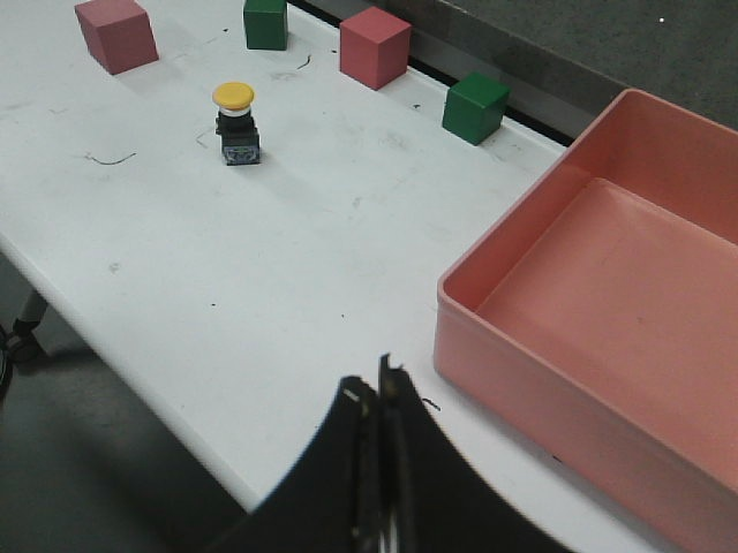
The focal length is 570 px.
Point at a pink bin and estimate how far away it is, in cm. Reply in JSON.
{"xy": [588, 316], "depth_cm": 47.7}
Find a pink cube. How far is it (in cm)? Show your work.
Location: (375, 37)
Endpoints: (341, 45), (409, 51)
Span in the image = √((409 − 341)² + (51 − 45)²) = 68 px
Real span ≈ 8.0 cm
Depth = focal length × real span ÷ span in the image = 570 × 8.0 ÷ 68 = 67.1 cm
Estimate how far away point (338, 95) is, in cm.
66.3
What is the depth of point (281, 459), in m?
0.39
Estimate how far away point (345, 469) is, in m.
0.08
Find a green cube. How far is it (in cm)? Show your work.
Location: (477, 98)
Endpoints: (460, 136), (488, 77)
Span in the image = √((488 − 460)² + (136 − 77)²) = 65 px
Real span ≈ 6.7 cm
Depth = focal length × real span ÷ span in the image = 570 × 6.7 ÷ 65 = 58.8 cm
